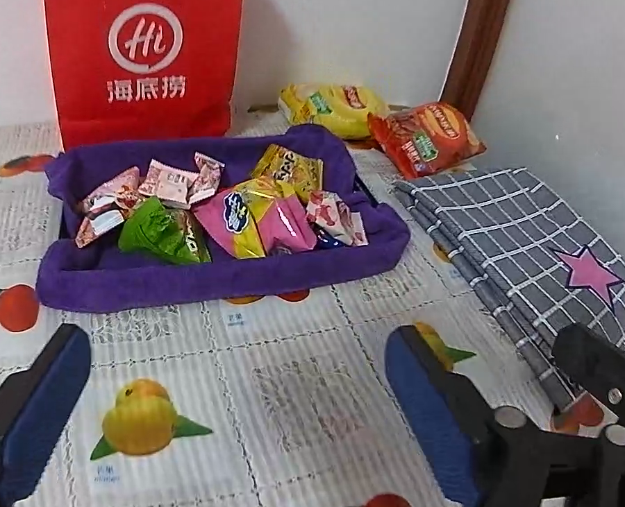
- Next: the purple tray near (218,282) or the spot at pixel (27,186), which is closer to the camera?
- the purple tray near (218,282)
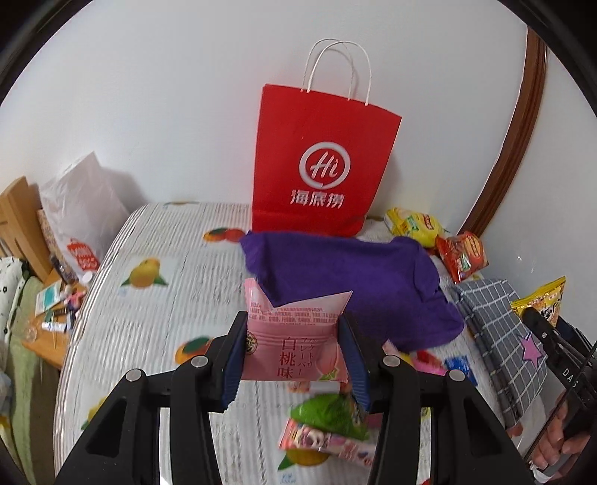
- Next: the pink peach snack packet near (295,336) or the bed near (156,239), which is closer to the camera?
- the pink peach snack packet
